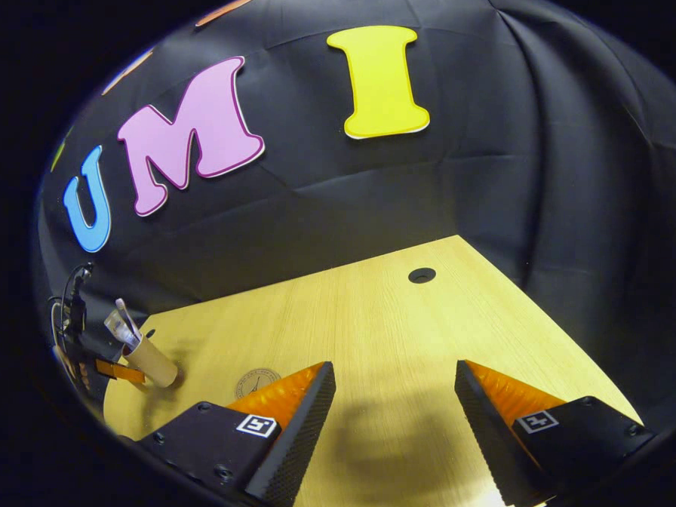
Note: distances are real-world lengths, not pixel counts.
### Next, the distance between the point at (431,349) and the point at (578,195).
The estimated distance from the point at (578,195) to the point at (431,349) is 18.3 inches.

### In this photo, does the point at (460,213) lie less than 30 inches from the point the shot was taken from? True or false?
true

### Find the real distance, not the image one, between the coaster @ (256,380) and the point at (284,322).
distance from the coaster @ (256,380) to the point at (284,322) is roughly 5.8 inches

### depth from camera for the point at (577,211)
Looking through the camera, the point at (577,211) is about 12.4 inches away.

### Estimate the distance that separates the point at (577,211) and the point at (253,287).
The segment joining the point at (577,211) and the point at (253,287) has a length of 31.5 inches.

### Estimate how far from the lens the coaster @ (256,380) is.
Judging by eye, the coaster @ (256,380) is 11.9 inches from the camera.

